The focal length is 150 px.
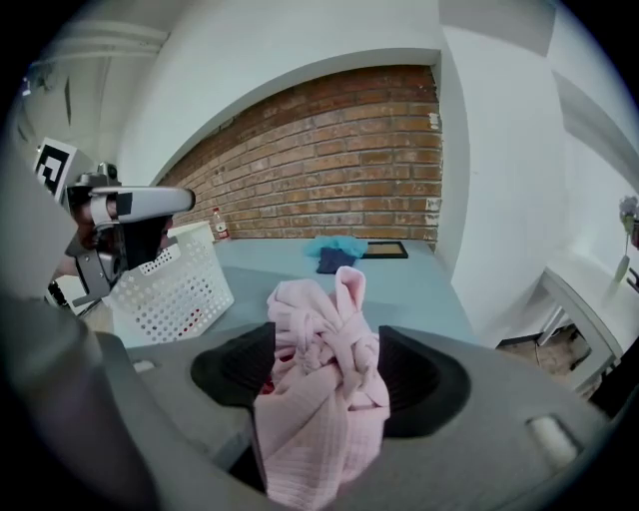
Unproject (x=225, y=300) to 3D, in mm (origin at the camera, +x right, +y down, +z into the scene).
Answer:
(-236, 121, 324)

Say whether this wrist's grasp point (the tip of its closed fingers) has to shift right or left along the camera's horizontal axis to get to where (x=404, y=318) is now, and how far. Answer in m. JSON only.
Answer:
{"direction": "right", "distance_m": 0.166}

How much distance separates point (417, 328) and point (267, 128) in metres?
0.89

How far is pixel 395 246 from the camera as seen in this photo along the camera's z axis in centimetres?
52.1

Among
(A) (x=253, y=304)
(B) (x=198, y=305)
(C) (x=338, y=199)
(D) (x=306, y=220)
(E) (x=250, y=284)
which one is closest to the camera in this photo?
(B) (x=198, y=305)

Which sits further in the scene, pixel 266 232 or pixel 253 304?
pixel 266 232

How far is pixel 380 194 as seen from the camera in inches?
21.35

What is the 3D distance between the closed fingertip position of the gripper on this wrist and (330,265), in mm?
342

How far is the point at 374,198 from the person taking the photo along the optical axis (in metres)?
0.56

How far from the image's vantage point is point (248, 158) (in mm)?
657

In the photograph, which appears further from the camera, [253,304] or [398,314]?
[253,304]

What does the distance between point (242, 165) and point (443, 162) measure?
0.91 metres

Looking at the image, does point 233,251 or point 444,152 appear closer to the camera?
point 444,152

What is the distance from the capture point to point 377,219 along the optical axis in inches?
23.20

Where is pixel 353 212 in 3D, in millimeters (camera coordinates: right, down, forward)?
(134, -165, 612)

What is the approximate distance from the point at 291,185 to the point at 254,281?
0.46 m

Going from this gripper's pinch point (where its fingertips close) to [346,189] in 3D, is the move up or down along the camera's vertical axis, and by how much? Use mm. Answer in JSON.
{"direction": "up", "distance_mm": 305}

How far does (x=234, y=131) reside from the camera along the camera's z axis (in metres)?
0.61

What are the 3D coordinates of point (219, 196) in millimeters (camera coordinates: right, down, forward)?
(-660, -357, 833)

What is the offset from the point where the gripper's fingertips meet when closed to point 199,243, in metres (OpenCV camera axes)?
(-0.236, -0.070, 0.146)

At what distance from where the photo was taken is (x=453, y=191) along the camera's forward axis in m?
0.37

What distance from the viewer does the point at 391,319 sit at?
0.849ft

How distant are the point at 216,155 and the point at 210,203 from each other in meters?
0.33

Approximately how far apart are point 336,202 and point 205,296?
1.834 ft

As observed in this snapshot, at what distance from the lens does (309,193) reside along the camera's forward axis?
2.102ft

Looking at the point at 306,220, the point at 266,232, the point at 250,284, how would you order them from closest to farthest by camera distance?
the point at 250,284, the point at 306,220, the point at 266,232

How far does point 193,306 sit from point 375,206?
649 mm
